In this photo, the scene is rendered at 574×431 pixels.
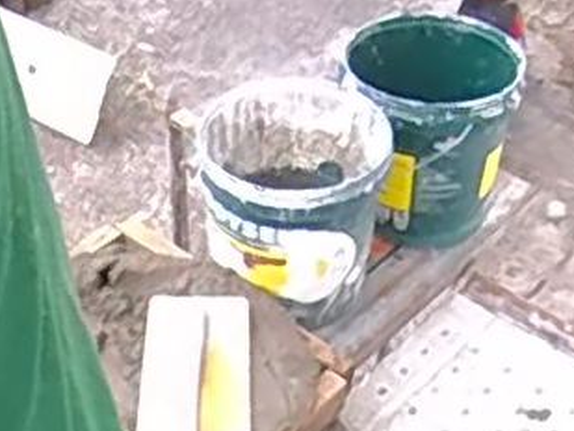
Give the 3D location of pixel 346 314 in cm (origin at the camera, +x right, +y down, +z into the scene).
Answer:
(9.8, 16.5, 185.3)

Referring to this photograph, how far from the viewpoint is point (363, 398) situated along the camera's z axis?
184.1 centimetres

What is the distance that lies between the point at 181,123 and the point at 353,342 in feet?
2.358

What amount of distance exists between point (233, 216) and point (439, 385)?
17.56 inches

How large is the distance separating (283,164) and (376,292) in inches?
10.71

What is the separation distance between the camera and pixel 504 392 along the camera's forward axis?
1.839 meters

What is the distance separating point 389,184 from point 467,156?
17.3cm

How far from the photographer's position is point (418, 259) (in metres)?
1.988

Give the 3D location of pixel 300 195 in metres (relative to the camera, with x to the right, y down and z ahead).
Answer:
(0.019, -0.029, 1.658)

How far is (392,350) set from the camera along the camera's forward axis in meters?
1.878

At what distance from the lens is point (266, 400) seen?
5.304 ft

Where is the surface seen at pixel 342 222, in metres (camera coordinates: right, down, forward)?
(0.084, 0.010, 1.685)

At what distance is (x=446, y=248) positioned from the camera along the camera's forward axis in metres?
1.971

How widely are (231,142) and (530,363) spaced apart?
0.623 meters

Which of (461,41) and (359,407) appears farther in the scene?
(461,41)

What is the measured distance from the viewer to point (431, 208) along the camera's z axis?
1.937 meters

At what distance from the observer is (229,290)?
1750 mm

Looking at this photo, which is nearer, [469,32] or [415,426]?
[415,426]

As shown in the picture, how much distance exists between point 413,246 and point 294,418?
19.44 inches

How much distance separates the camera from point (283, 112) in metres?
1.891

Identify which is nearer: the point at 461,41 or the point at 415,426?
the point at 415,426
